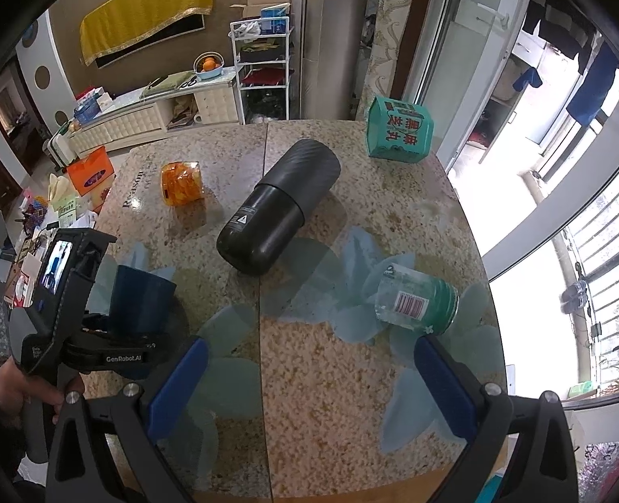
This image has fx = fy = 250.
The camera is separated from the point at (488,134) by 132.3 cm.
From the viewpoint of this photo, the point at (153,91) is 118.3 cm away.
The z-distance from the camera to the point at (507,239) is 54.9 cm.
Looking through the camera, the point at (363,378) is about 24.0 cm away.
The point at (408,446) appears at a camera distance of 19.8 cm.
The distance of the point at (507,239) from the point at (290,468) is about 74.8 cm.
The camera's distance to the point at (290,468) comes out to 18.8 cm.
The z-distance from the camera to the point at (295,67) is 125.6 cm.
